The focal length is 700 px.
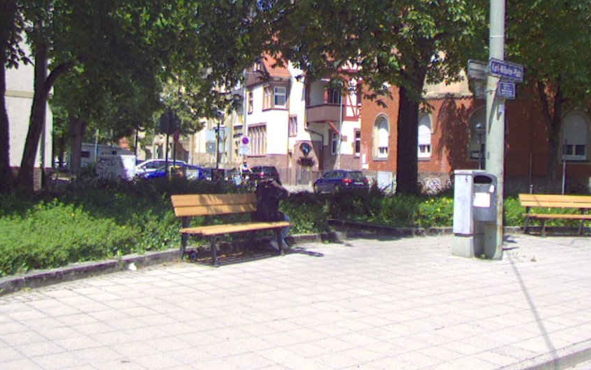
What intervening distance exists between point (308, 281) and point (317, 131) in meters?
51.0

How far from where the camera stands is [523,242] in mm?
13418

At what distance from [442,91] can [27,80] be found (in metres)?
20.8

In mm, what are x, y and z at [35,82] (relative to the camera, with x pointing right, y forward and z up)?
(-9412, 24404, 3539)

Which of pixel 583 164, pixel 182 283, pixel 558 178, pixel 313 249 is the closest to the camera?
pixel 182 283

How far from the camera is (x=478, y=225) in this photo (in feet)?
37.3

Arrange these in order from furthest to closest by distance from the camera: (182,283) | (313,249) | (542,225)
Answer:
(542,225) > (313,249) > (182,283)

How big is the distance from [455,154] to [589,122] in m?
6.96

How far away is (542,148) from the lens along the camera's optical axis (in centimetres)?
3729

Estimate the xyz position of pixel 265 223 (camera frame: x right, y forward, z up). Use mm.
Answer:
(-421, 9473, -494)

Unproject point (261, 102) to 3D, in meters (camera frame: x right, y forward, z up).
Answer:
(-3.19, 62.88, 7.17)

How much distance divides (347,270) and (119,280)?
2.97m

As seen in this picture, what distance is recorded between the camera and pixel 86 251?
25.6 feet

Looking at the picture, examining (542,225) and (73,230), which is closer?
(73,230)

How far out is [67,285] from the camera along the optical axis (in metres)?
6.70

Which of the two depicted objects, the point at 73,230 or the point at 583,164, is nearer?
the point at 73,230

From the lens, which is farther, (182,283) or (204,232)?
(204,232)

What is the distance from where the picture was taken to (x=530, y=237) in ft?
47.2

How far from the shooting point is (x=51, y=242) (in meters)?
7.20

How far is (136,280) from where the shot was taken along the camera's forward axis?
23.7 ft

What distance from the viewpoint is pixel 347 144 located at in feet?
183

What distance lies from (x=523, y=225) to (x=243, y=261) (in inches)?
338

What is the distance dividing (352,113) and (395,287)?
4848cm
